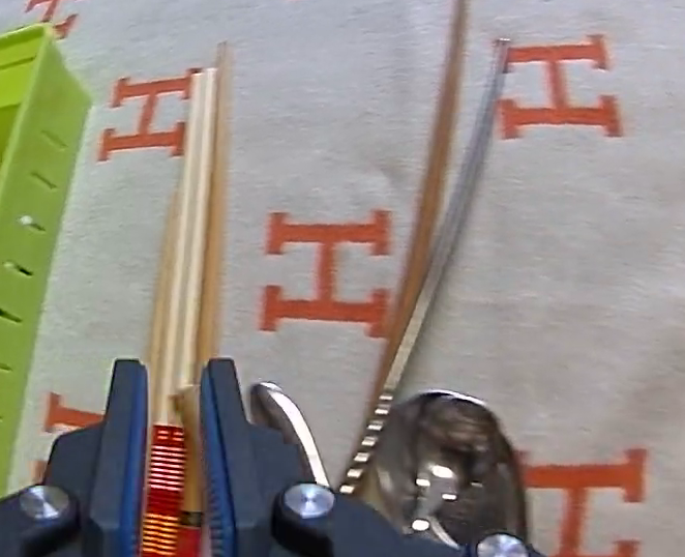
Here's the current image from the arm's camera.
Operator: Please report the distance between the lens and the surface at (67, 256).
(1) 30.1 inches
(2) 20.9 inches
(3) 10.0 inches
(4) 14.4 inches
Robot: 3
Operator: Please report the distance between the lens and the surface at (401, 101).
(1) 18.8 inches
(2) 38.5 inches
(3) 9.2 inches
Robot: 3
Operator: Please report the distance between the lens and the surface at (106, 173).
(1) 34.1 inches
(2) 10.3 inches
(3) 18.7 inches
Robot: 2
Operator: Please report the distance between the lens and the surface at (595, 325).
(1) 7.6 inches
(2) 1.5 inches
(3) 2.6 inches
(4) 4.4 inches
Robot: 1
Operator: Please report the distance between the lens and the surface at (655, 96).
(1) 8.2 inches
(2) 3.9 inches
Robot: 1
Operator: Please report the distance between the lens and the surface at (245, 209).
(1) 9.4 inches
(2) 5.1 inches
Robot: 1
